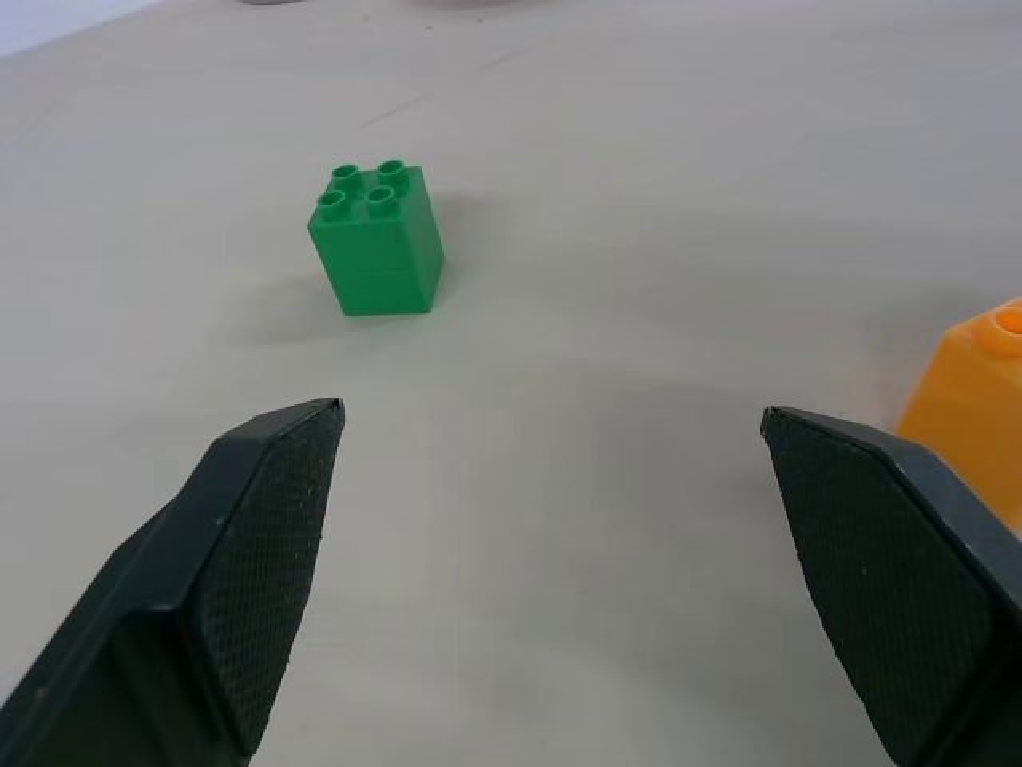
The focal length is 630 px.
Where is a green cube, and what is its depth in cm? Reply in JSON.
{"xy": [374, 232], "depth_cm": 19.5}
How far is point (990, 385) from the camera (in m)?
0.12
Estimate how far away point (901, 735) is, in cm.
6.6
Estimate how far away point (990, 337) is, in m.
0.12
